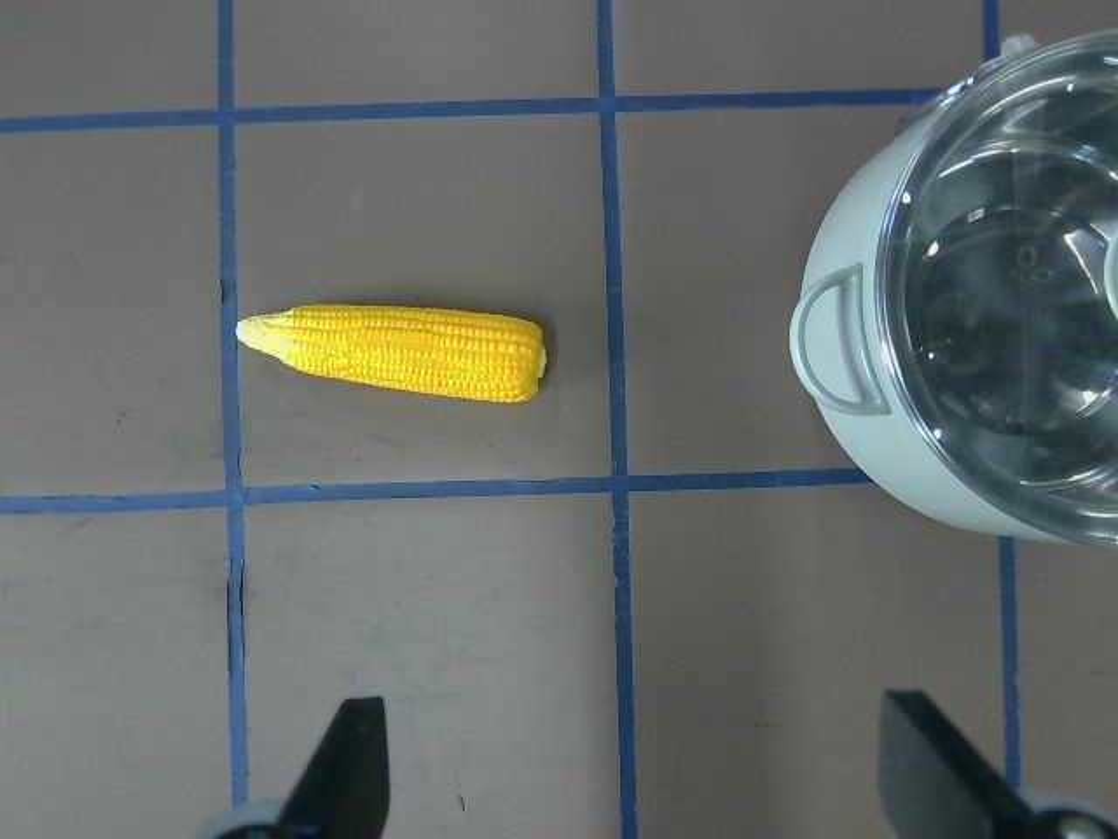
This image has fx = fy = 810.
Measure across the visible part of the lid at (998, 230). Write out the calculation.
True span ≈ 20.5 cm
Edges: (998, 63), (998, 506)
Span in pixels = 506 − 63 = 443 px
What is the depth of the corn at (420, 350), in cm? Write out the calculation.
True span ≈ 18.4 cm
Edges: (236, 331), (545, 363)
Span in pixels = √((545 − 236)² + (363 − 331)²) = 311 px
Depth = focal length × true span ÷ span in pixels = 810 × 18.4 ÷ 311 = 47.9 cm
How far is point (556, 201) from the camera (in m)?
0.504
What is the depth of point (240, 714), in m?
0.497
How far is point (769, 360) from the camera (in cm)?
50.1
